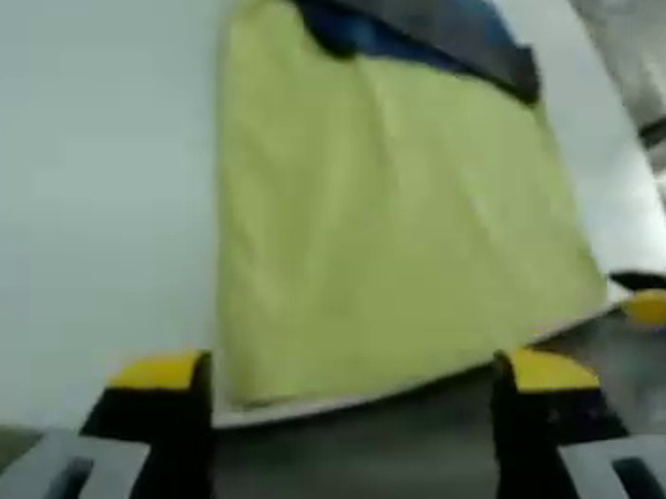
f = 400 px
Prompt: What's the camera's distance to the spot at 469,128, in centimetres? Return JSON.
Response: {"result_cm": 29.4}

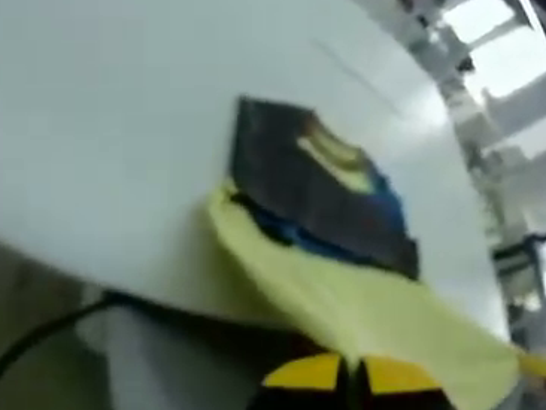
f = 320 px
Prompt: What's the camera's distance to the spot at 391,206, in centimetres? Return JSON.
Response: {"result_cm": 49.3}

